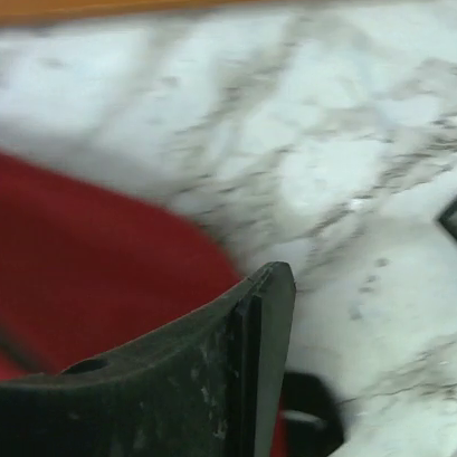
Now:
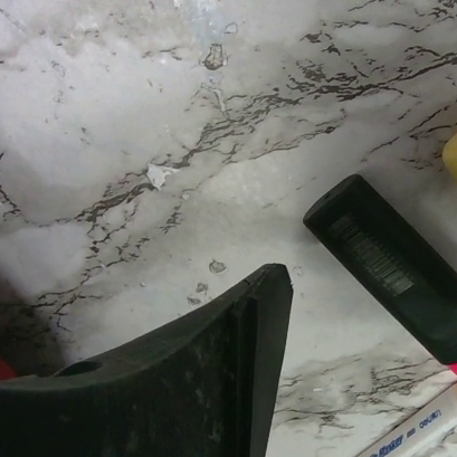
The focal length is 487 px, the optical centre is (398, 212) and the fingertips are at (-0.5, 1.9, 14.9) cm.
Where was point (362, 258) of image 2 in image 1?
out of view
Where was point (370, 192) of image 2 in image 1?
out of view
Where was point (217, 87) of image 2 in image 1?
[389, 151]
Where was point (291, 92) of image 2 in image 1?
[427, 150]
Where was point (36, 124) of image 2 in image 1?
[297, 180]
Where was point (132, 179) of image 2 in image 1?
[340, 207]
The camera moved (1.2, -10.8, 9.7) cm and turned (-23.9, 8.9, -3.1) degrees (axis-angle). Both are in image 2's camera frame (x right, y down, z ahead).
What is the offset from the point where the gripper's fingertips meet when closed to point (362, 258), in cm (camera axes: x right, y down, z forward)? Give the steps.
In image 1: out of view, so can't triangulate
Depth ≈ 15.1 cm
Right of the camera = (x - centre x) × depth / focal length = (362 - 398) × 15.1 / 487 = -1.1 cm
Down from the camera = (y - centre y) × depth / focal length = (258 - 212) × 15.1 / 487 = 1.4 cm
From the fingertips = (right, down, depth) - fingertips = (-1.1, 1.4, 15.1) - (-0.5, 1.9, 14.9) = (-0.6, -0.5, 0.2) cm
If I closed now, would that point be between the fingertips? yes
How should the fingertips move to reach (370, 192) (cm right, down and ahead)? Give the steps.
In image 1: out of view, so can't triangulate
Depth ≈ 14.5 cm
Right of the camera = (x - centre x) × depth / focal length = (370 - 398) × 14.5 / 487 = -0.8 cm
Down from the camera = (y - centre y) × depth / focal length = (192 - 212) × 14.5 / 487 = -0.6 cm
From the fingertips = (right, down, depth) - fingertips = (-0.8, -0.6, 14.5) - (-0.5, 1.9, 14.9) = (-0.3, -2.5, -0.4) cm
If I closed now, would that point be between the fingertips? no
